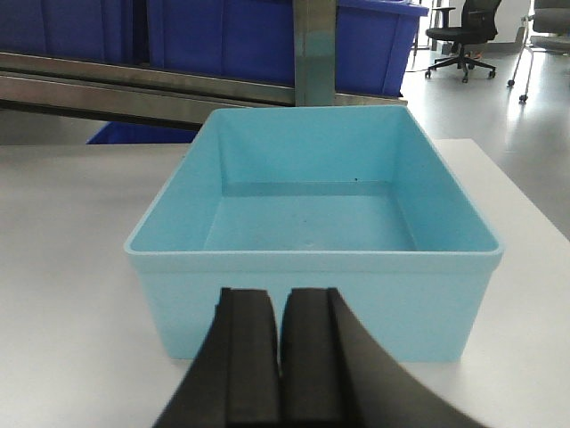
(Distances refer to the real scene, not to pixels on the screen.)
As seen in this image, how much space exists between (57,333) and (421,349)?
0.954 ft

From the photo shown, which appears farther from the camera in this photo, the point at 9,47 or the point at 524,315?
the point at 9,47

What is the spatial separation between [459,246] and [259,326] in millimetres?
283

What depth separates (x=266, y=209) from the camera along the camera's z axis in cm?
53.5

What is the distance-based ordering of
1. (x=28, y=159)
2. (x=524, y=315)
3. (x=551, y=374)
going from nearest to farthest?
(x=551, y=374) → (x=524, y=315) → (x=28, y=159)

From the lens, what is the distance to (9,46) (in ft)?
2.481

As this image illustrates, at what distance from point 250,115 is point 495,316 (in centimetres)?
34.9

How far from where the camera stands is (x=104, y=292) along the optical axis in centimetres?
41.0

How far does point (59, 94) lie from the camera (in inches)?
28.62

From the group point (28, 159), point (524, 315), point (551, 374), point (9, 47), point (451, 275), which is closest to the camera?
point (451, 275)

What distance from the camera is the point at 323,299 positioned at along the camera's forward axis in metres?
0.110

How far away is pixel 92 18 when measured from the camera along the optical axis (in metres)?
0.734

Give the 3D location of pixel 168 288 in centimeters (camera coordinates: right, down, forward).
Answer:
(-7.9, 6.0, 29.9)

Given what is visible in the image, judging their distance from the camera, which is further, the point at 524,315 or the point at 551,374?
the point at 524,315

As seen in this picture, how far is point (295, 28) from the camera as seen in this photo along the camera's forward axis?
0.684 meters

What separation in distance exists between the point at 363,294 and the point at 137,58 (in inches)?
26.63

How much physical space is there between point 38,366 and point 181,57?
22.68 inches

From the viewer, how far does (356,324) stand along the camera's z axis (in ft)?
0.314

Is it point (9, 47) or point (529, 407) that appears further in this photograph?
point (9, 47)

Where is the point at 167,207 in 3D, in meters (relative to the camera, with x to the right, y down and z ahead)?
(-0.097, 0.006, 0.365)

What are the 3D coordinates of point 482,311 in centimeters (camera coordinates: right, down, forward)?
(16.9, 9.5, 38.0)

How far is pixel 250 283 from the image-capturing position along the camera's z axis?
0.294 metres

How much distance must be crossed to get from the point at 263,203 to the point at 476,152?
0.353 metres
